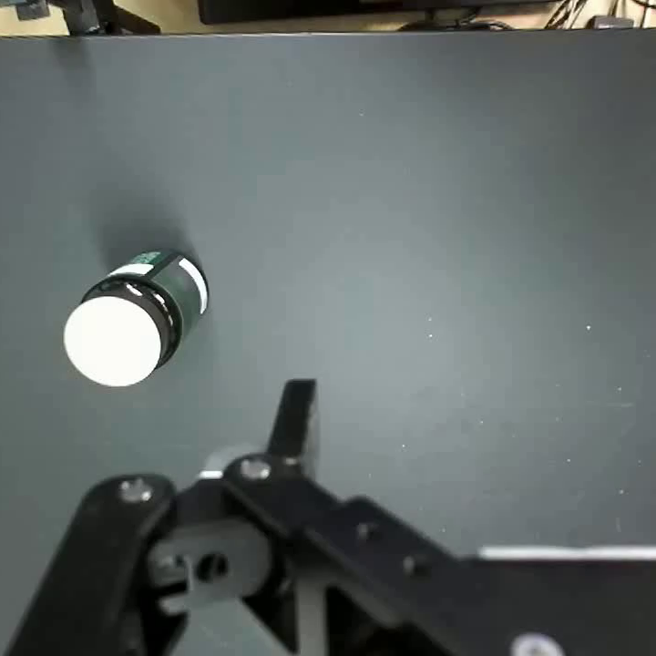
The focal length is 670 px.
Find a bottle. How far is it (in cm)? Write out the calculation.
Location: (154, 300)
Edges: (101, 280), (174, 353)
Apparent size = sqrt((174 - 101)**2 + (353 - 280)**2) = 103 px
Physical size ~ 6.0 cm
Distance from the camera = focal length * physical size / apparent size = 670 * 6.0 / 103 = 39.0 cm
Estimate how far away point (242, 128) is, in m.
0.460
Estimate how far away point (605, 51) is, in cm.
45.2
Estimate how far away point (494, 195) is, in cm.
47.9
